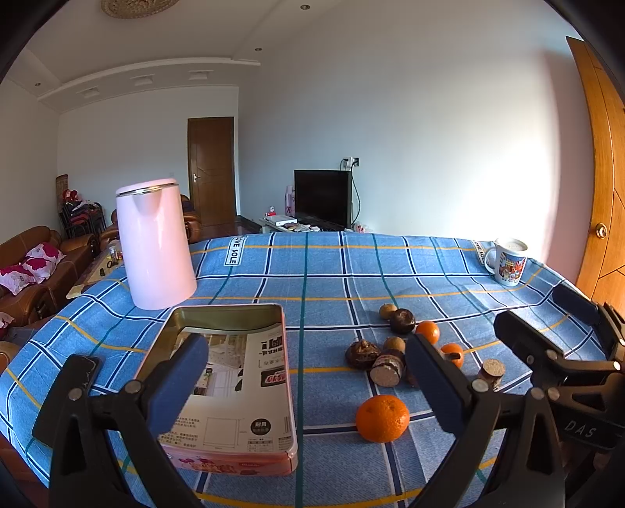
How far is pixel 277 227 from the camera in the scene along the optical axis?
7.223ft

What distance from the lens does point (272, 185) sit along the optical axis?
3057mm

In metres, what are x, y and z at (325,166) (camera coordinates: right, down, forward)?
(0.187, -0.929, 2.062)

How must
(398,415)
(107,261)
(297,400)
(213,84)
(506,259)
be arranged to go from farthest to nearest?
(213,84) → (107,261) → (506,259) → (297,400) → (398,415)

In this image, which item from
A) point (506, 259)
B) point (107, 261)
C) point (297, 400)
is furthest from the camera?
point (107, 261)

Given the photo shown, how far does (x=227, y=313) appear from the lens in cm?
30.2

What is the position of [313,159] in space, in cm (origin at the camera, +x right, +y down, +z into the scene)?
(8.1, -106.7, 218.8)

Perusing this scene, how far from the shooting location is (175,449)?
11.7 cm

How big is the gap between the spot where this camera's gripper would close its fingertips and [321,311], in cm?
23.6

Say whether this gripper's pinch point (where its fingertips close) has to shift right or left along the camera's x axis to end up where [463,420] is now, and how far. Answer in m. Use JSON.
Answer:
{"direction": "right", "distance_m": 0.050}

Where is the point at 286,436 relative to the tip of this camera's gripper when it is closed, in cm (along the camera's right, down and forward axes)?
(-1.7, 11.4, 4.1)

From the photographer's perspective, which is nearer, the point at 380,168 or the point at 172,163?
the point at 380,168

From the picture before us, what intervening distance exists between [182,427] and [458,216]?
4.885 ft

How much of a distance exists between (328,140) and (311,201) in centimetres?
59.9

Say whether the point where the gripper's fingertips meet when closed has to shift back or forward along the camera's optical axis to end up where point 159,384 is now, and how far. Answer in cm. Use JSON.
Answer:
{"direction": "back", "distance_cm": 6.8}

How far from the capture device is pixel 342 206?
175.1cm

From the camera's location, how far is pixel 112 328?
0.941 ft

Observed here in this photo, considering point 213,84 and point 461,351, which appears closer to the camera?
point 461,351

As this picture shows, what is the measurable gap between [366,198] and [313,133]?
93.8cm

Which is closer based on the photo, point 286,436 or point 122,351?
point 286,436

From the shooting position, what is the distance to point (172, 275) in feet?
1.199

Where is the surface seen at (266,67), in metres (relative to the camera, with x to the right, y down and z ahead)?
(-0.563, -2.878, 2.516)

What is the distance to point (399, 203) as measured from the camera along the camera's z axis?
150.4cm

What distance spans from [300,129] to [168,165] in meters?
2.568

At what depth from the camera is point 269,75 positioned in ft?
8.183

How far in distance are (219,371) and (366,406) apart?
0.166 m

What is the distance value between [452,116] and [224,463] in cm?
161.4
